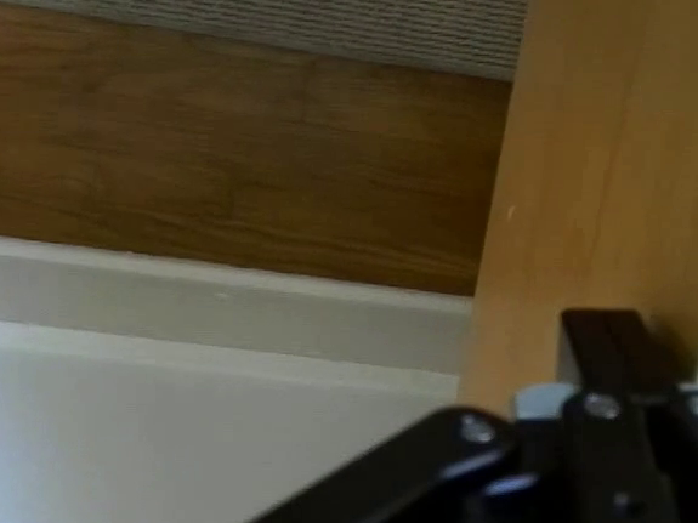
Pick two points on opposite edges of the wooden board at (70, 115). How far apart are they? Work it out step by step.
True span: about 19.8 cm
Endpoints: (52, 241), (85, 19)
Span in the image = sqrt((85 - 52)^2 + (241 - 19)^2) = 224 px
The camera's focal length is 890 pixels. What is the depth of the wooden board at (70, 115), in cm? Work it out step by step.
Distance = focal length * true span / span in the image = 890 * 19.8 / 224 = 78.7 cm
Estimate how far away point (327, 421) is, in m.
0.661
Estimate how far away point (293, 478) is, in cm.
60.8
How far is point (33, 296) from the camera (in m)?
0.722
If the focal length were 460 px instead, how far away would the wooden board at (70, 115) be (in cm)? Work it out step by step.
Distance = focal length * true span / span in the image = 460 * 19.8 / 224 = 40.7 cm
